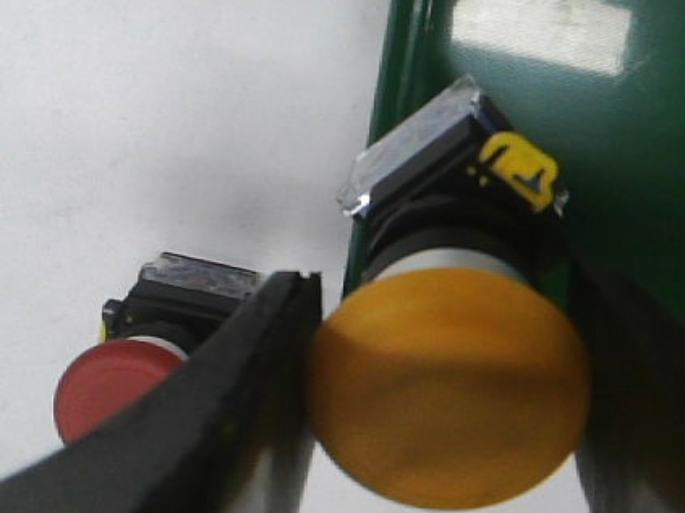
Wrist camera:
Length of the straight line joining the red button located at [110, 376] and the yellow button located at [449, 395]? I need it in inches. Digits only. 5.3
depth of the red button located at [110, 376]
I need it in inches. Digits only. 8.1
Is the yellow button located at [449, 395]'s width under 0.74 inches? (yes/no) no
What depth does the camera see the yellow button located at [449, 395] at? I need it in inches. Digits only. 4.1
